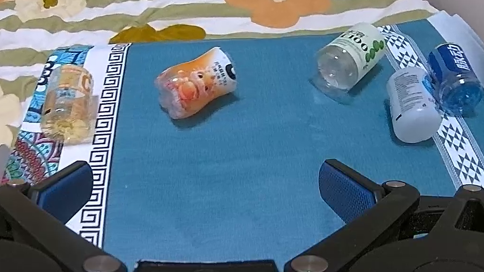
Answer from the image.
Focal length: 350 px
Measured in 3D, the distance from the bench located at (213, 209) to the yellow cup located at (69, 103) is 18.9 cm.
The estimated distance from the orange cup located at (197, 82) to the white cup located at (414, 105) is 24.4 cm.
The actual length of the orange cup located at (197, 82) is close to 9.3 cm.
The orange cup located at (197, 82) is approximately 5.5 cm in width.
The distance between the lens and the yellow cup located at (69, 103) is 36.3 cm.
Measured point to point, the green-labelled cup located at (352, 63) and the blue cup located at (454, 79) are 14.4 cm apart.
